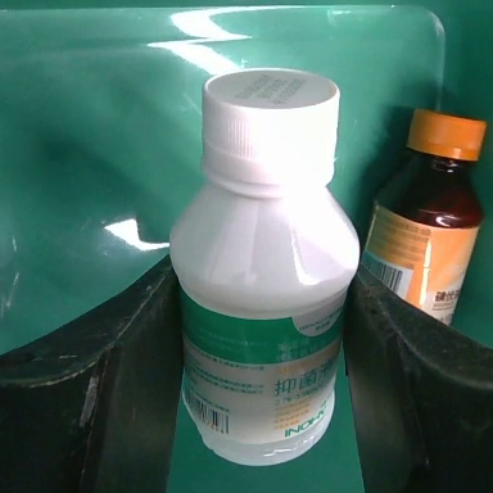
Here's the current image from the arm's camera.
- First claim: the orange cap at <438, 132> is not nearer the camera than the white pill bottle at <263, 242>. Second claim: the white pill bottle at <263, 242> is not nearer the camera than the orange cap at <438, 132>. Which is mistaken, the second claim or the first claim?
- the second claim
- With focus locked on the orange cap at <438, 132>, does the white pill bottle at <263, 242> sit in front of the focus or behind the focus?
- in front of the focus
- Suppose the right side of the image were blacked out. Would the orange cap at <438, 132> be hidden?
- yes
- Measuring distance in pixels from the image's bottom edge, which of the white pill bottle at <263, 242> or the orange cap at <438, 132> is closer?
- the white pill bottle
- In pixel coordinates where y counts downward from the top row, which of the orange cap at <438, 132> or the white pill bottle at <263, 242> has the larger y value?
- the white pill bottle
- Which side of the white pill bottle at <263, 242> would I tap, left or right as seen in the image, to move it farther from the orange cap at <438, 132>?
- right
